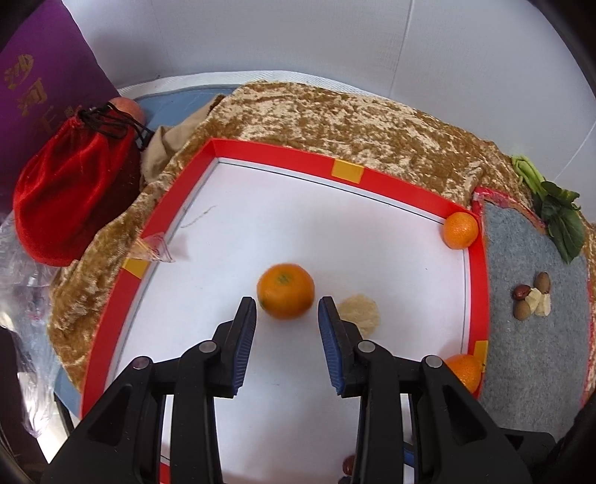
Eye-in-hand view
What's the distance from my viewpoint to the apple at [129, 106]? (in inches) Number only. -> 8.3
Tell me how far into the scene the pale beige ball at [363, 315] sits, measured from the camera. (in inches) Number only. -> 5.1
Checking: how far is the orange at [286, 290] from my camera right now? (in inches) Number only. -> 4.8
How far does the camera sit from the point at [279, 102]? (in inches) Number only. -> 9.1
Is the point at [170, 102] set back farther from the camera than the point at [329, 268]? Yes or no? -> yes
